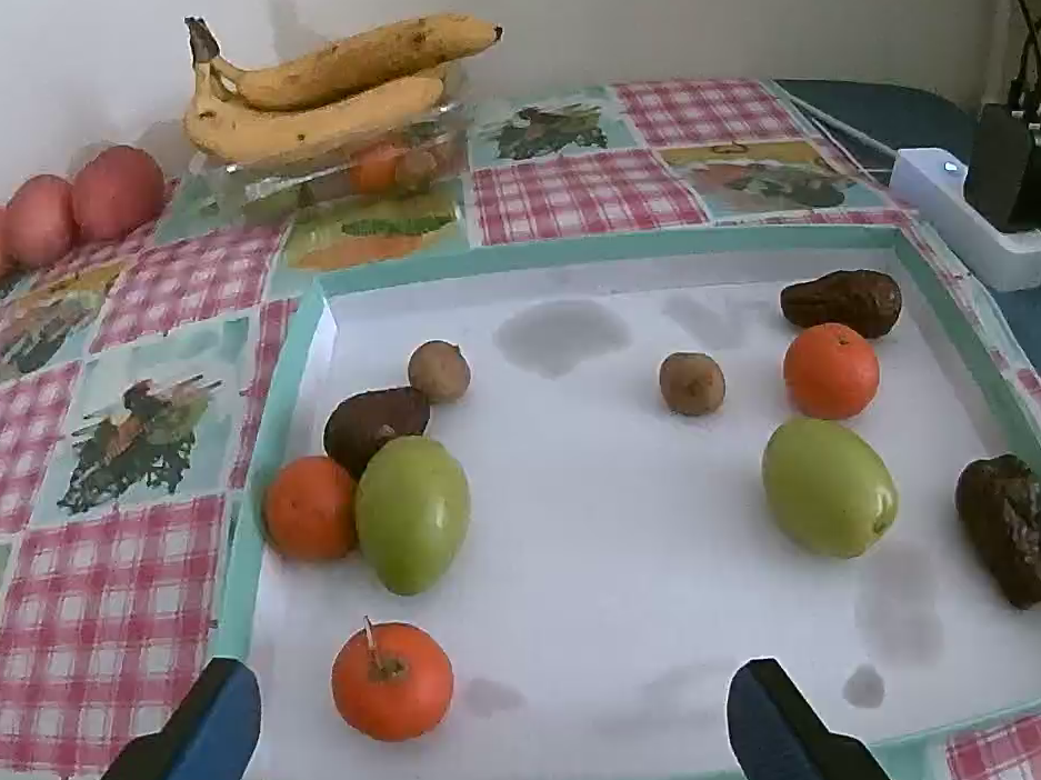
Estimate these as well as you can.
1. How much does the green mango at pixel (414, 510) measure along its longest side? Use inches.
2.1
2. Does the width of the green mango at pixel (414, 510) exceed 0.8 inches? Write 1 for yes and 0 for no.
1
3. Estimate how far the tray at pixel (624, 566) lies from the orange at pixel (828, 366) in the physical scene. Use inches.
4.2
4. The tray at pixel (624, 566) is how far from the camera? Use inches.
8.9
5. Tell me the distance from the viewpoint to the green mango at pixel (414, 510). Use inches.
8.4
